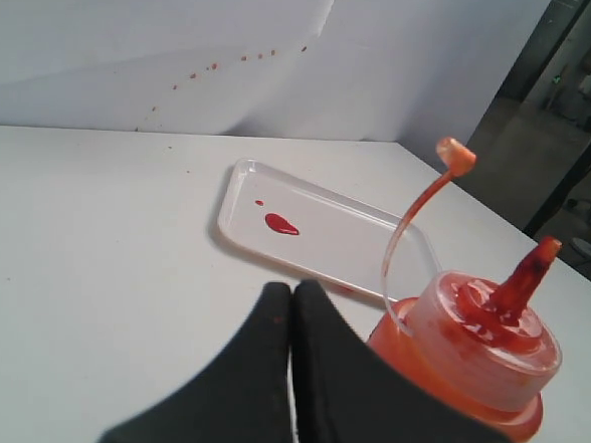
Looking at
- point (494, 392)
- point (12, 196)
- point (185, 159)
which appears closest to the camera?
point (494, 392)

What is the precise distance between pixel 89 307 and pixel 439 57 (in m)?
0.718

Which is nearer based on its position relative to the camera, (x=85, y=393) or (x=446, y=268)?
(x=85, y=393)

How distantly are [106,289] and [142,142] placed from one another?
25.0 cm

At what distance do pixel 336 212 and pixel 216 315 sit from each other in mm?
269

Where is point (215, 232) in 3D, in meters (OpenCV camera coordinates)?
(-0.077, 0.011, 0.478)

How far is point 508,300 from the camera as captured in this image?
0.188 metres

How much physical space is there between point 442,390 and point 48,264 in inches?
11.52

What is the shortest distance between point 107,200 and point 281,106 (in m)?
0.332

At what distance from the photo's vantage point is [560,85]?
3.657m

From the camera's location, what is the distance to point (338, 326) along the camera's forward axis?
9.7 centimetres

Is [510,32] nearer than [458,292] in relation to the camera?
No

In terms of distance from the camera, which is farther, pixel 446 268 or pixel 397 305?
pixel 446 268

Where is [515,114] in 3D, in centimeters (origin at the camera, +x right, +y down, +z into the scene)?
(178.6, -87.7, 405.7)

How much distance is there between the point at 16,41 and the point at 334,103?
453mm

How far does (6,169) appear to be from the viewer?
1.406 feet

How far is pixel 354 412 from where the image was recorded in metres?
0.067

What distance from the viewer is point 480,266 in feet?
2.162

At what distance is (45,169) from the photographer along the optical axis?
1.479 ft

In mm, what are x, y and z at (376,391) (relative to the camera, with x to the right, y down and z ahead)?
(12, 24, 73)

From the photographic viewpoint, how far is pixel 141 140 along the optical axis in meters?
0.570

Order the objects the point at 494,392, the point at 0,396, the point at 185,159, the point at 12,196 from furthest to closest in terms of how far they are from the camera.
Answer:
the point at 185,159 → the point at 12,196 → the point at 0,396 → the point at 494,392

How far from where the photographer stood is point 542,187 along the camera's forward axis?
3.213 metres
